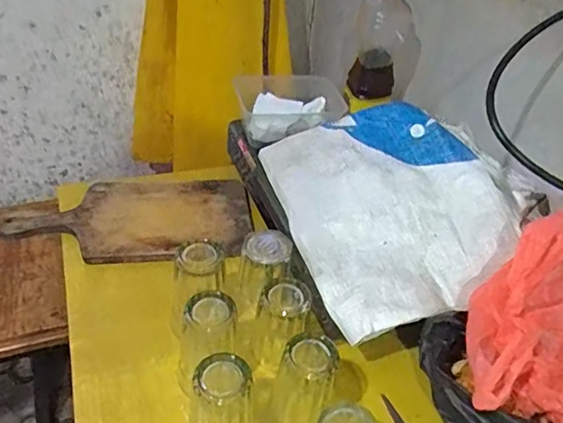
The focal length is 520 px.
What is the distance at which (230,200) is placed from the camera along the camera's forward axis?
0.850 metres

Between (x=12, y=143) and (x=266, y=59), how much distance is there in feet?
1.967

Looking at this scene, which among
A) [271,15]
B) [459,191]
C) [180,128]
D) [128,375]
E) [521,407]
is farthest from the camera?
[180,128]

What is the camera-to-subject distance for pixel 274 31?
1054 mm

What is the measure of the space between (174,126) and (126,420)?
0.746 meters

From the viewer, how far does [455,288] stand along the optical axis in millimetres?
628

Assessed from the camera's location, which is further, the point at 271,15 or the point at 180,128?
the point at 180,128

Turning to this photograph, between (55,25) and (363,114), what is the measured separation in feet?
2.091

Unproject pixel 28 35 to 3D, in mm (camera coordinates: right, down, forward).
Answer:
(-497, -345, 1015)

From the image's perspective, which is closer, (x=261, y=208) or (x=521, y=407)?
(x=521, y=407)

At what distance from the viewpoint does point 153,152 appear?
1219mm

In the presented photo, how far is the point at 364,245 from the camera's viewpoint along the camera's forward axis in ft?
2.158

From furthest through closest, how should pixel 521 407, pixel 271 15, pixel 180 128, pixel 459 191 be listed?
pixel 180 128
pixel 271 15
pixel 459 191
pixel 521 407

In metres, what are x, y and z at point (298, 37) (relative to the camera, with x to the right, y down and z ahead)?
(0.041, -0.418, 1.242)

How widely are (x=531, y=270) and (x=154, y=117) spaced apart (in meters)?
0.866

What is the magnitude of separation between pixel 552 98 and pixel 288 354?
44.1cm

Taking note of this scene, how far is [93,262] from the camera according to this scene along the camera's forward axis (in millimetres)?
743

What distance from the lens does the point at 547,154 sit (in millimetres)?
649

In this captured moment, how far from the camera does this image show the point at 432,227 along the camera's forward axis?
0.663 metres

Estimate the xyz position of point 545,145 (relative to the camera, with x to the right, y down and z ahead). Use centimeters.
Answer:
(33.3, -8.3, 65.0)

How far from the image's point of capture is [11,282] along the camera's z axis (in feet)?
3.374

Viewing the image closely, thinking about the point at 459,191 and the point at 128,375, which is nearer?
the point at 128,375

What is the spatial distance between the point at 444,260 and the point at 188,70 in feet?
2.294
